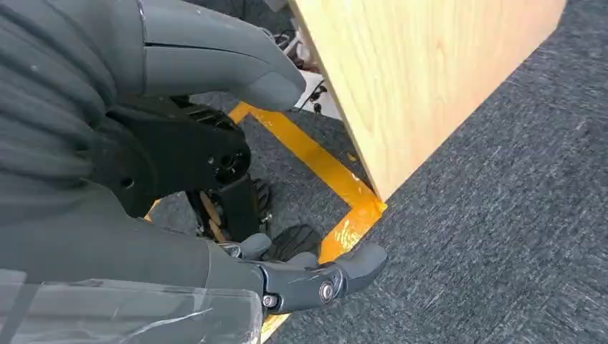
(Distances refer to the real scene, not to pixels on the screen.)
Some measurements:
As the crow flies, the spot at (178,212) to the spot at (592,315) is 895 mm.
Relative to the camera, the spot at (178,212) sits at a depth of 870 mm.
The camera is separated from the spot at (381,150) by 520 mm.
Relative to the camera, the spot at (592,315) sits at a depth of 472 mm.
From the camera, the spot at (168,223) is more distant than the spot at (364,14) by 537 mm.
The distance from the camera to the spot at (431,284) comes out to 561 mm.
